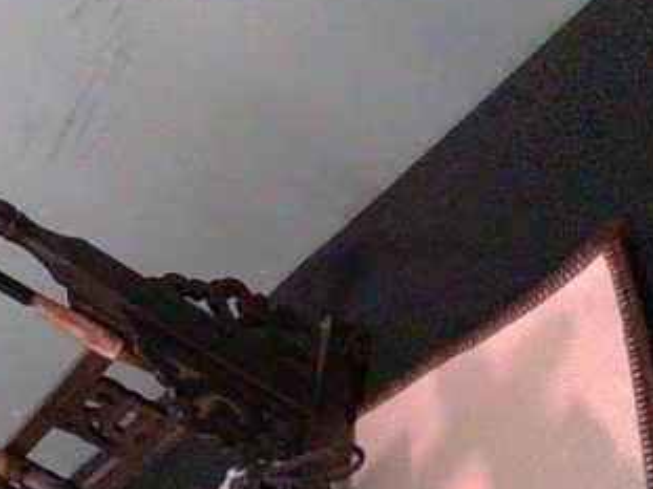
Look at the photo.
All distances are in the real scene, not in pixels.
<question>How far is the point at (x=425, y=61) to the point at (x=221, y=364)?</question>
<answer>Around 186mm.</answer>
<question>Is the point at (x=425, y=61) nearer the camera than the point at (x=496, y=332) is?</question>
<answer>no</answer>
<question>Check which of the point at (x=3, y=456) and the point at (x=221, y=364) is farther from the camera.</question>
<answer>The point at (x=3, y=456) sits farther back.</answer>
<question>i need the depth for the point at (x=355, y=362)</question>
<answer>Depth: 360mm.</answer>
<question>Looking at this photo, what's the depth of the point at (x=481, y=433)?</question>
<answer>It's about 268mm away.</answer>
